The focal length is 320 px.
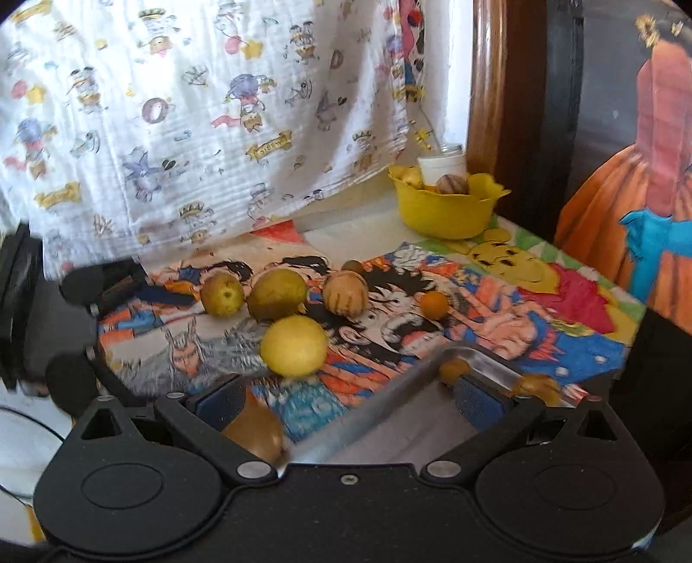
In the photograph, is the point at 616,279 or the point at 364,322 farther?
the point at 616,279

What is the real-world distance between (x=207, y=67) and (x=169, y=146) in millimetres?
114

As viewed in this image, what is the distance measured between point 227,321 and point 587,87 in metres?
0.86

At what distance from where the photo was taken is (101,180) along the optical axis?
300 millimetres

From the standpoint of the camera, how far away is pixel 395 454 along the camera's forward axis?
230 millimetres

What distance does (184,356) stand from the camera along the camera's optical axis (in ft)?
1.00

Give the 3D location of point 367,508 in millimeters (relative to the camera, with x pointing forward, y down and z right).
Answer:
(47, 36, 3)

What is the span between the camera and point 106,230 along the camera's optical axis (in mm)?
332

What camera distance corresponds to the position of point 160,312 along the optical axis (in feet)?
1.20

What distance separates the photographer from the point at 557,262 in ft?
1.60

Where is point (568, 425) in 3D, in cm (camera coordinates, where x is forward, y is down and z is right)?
(6.4, 3.2, 5.6)

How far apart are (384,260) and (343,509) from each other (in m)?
0.46

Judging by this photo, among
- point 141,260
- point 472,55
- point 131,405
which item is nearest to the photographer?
point 131,405

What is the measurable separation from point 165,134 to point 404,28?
18.08 inches

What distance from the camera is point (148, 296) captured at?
9.91 inches

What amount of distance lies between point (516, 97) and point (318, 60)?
425mm

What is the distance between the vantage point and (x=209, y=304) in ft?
1.12

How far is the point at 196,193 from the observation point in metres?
0.38

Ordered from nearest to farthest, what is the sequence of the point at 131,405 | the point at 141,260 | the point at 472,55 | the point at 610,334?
the point at 131,405
the point at 610,334
the point at 141,260
the point at 472,55

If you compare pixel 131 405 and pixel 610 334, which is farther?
pixel 610 334

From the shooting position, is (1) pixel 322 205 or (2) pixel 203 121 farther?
(1) pixel 322 205

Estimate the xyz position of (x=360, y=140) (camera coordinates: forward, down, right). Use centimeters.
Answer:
(49.7, -26.3, 2.0)

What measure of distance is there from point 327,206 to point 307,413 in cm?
40.2
